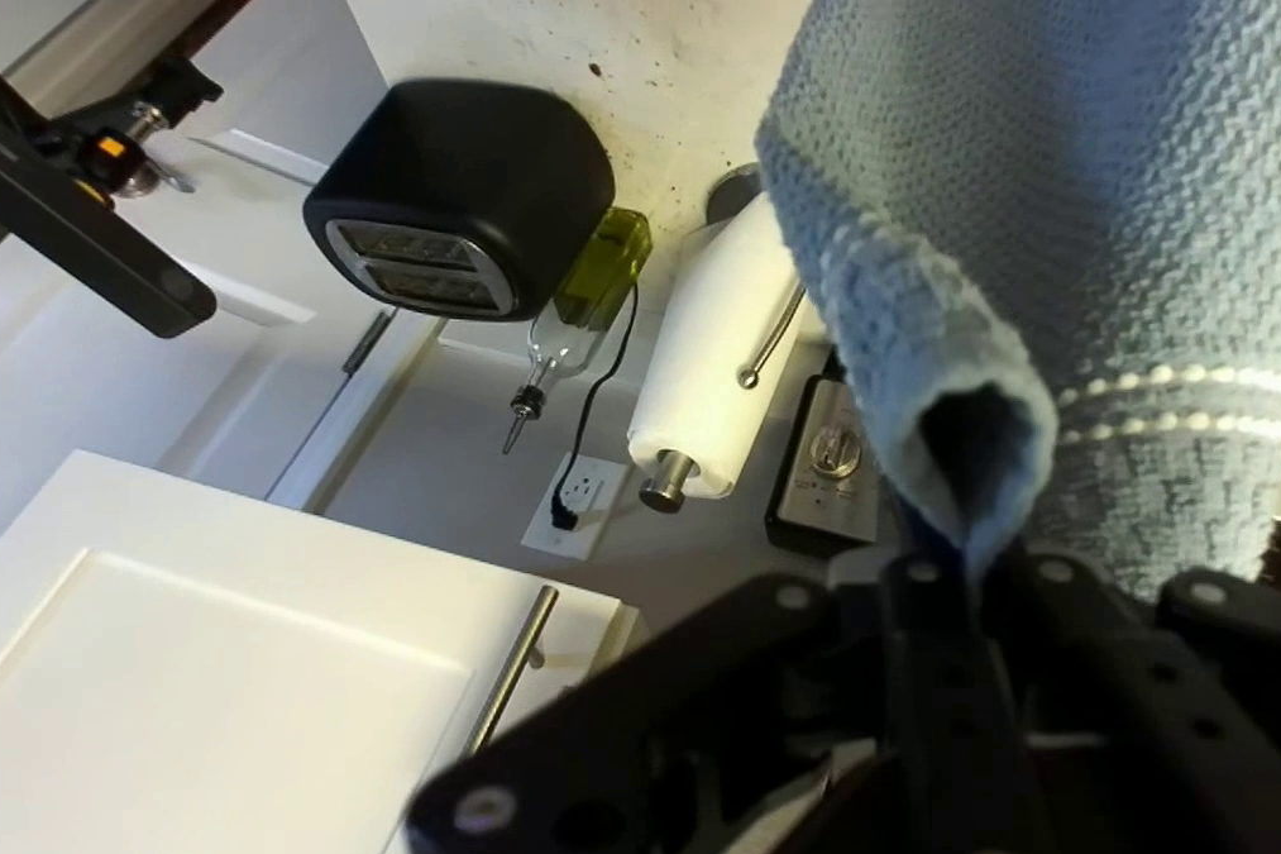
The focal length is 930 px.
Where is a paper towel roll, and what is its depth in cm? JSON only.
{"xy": [713, 354], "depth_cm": 80.7}
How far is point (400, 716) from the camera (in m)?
0.57
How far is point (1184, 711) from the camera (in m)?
0.09
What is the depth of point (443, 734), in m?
0.56
